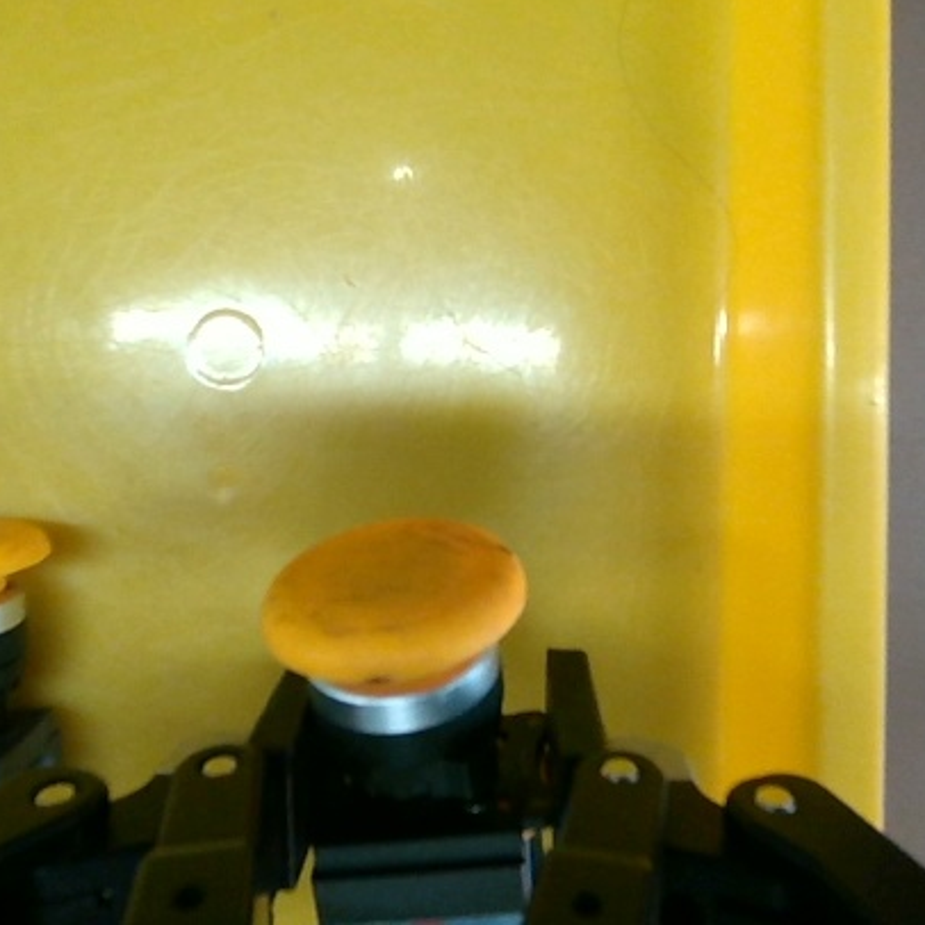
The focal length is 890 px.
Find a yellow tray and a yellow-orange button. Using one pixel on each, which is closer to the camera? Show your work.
Yellow tray: at (258, 194), depth ≈ 18.6 cm
Yellow-orange button: at (386, 607), depth ≈ 13.3 cm
Comparison: 13.3 < 18.6
Closer to the camera: yellow-orange button
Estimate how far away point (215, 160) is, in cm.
18.5
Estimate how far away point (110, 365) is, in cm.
18.2
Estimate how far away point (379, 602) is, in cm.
13.4
